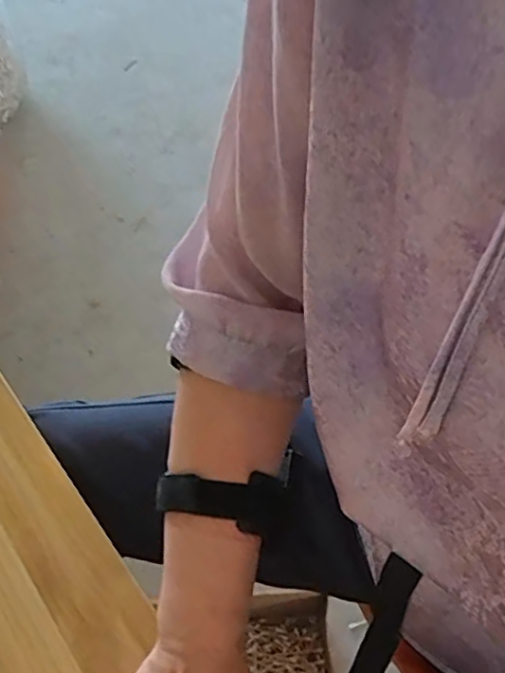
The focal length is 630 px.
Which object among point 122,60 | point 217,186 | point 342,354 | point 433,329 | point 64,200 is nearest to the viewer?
point 433,329

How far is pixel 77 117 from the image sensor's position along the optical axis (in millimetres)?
1702

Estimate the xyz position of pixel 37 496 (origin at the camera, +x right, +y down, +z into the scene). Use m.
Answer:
(-0.167, 0.125, 0.476)

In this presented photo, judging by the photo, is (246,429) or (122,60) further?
(122,60)

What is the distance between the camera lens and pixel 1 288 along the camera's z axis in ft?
4.288

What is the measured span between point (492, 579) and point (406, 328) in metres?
0.116

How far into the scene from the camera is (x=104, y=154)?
1632mm

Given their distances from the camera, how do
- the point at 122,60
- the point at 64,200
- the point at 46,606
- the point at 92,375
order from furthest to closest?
1. the point at 122,60
2. the point at 64,200
3. the point at 92,375
4. the point at 46,606

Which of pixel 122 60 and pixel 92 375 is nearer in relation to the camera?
pixel 92 375

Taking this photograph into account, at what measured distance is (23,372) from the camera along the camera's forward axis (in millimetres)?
1181

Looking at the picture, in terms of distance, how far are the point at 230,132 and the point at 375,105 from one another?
0.363ft

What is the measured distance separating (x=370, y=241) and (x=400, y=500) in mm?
128

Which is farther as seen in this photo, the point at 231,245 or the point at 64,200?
the point at 64,200

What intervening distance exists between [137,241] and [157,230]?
0.190ft

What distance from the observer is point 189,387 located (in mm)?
378

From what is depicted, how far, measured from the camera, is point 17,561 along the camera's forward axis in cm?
43.8

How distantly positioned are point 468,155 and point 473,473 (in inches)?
4.63

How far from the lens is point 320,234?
0.271 meters

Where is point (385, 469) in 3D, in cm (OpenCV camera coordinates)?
(6.5, 6.6, 30.6)

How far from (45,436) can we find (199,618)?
0.244 m

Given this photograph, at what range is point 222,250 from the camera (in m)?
0.343

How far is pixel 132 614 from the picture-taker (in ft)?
1.360

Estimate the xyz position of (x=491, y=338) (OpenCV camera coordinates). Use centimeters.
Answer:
(8.1, 0.2, 21.7)
